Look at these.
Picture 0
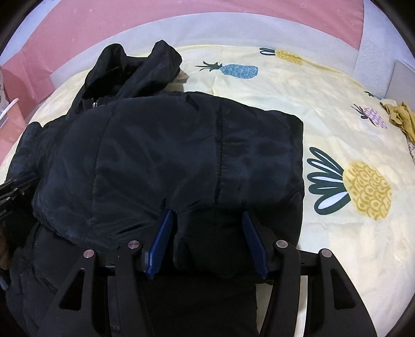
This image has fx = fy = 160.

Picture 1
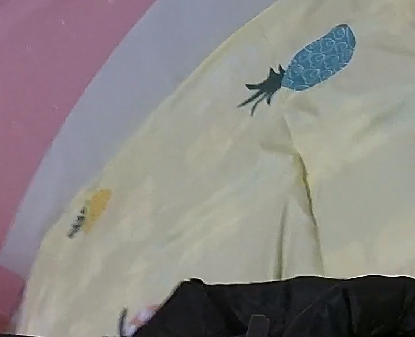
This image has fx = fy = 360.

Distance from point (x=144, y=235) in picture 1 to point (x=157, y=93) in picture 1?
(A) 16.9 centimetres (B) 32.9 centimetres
B
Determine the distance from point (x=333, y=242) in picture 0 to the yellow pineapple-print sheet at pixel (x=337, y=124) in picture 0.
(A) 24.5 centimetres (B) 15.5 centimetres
A
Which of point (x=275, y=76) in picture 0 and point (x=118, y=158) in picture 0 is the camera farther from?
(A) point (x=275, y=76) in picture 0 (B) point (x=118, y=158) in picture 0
A
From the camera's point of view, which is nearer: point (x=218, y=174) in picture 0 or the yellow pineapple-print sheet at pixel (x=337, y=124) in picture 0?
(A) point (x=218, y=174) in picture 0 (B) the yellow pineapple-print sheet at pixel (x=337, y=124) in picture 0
A
